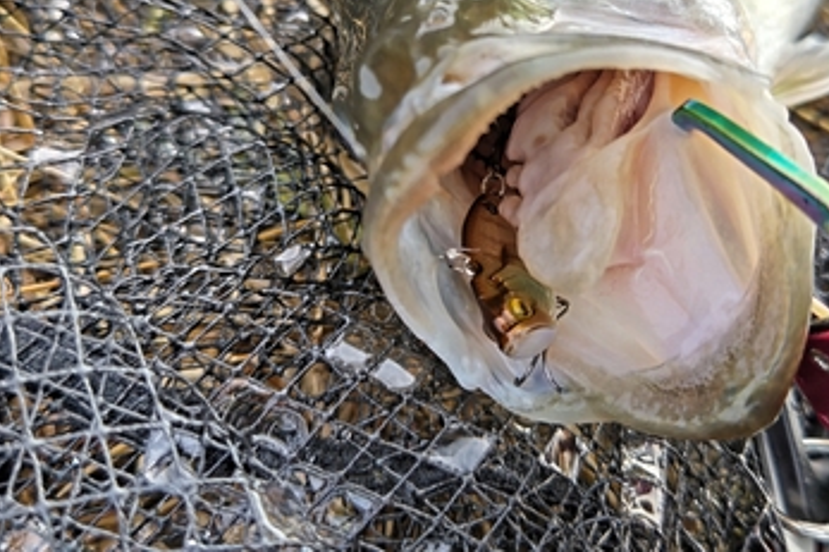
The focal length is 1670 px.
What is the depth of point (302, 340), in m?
0.371
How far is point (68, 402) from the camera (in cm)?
34.7
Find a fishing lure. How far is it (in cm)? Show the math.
Pixel: (505, 283)
Edges: (483, 180), (555, 383)
Apparent span = sqrt((555 - 483)**2 + (383 - 180)**2) = 215 px
True span ~ 4.2 cm
Distance = focal length * true span / apparent span = 1670 * 4.2 / 215 = 32.6 cm
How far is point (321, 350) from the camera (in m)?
0.366
